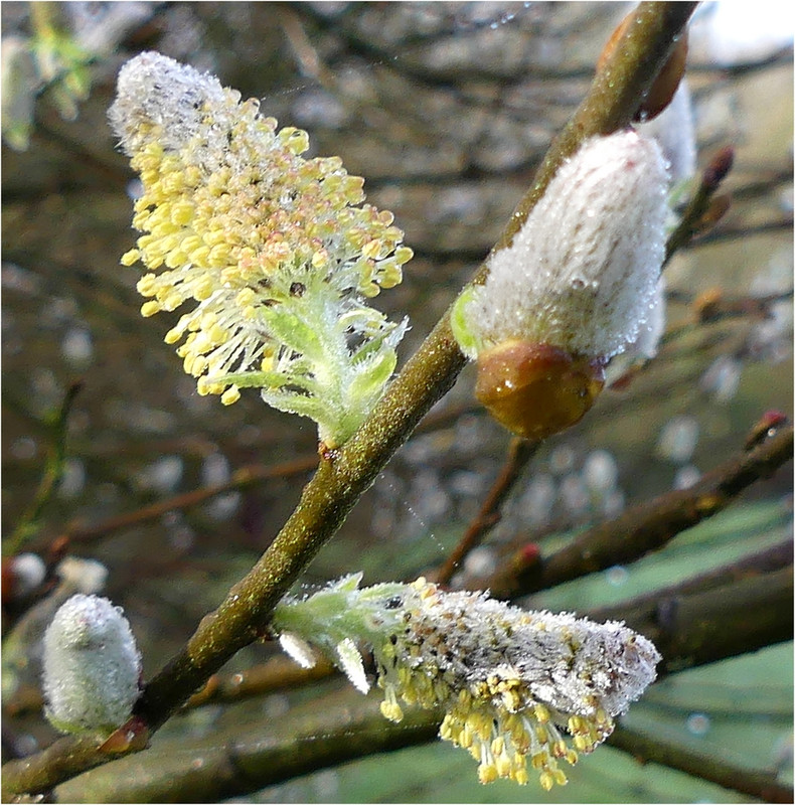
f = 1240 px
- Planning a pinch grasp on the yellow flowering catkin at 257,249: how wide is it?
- roughly 19 millimetres
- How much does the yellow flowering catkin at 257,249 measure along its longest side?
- roughly 32 millimetres
